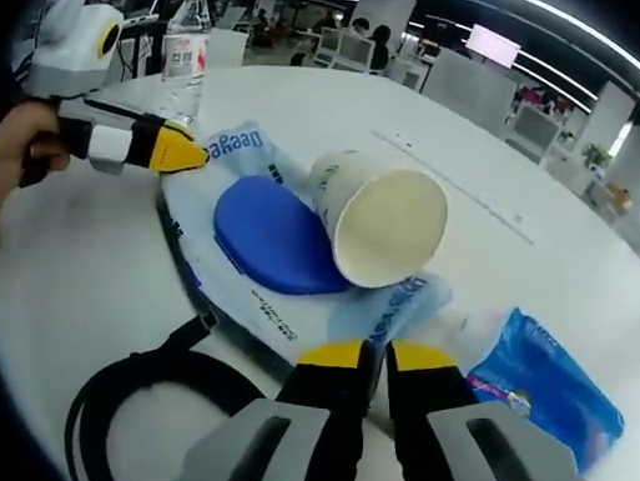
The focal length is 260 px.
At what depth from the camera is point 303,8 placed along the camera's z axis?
3.728m

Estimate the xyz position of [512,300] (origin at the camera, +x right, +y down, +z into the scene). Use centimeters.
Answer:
(16.5, 5.7, 18.5)

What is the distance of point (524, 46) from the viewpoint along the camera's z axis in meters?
2.734

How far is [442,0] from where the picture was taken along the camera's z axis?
3004 mm

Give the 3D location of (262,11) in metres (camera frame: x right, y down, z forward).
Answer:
(-1.408, -4.303, 3.644)

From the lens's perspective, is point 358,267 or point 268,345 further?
point 358,267

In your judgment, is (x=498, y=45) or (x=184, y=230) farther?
(x=498, y=45)

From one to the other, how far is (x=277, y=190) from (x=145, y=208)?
4.43 inches

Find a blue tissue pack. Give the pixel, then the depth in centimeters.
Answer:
(543,399), 8.4 centimeters

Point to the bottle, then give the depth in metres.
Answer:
(184, 50), 0.205 metres

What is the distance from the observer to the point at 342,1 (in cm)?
360.4

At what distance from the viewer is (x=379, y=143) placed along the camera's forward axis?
0.354 metres

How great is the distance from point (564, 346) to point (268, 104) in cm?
49.5

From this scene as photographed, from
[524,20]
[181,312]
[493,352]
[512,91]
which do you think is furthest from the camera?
[524,20]

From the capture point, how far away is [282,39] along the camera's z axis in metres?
4.158

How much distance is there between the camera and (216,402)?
10.3 cm

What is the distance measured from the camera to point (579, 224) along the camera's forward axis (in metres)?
0.373

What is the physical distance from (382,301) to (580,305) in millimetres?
272

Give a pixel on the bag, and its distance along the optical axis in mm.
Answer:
(243, 150), 212 mm

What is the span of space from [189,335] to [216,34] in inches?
82.21
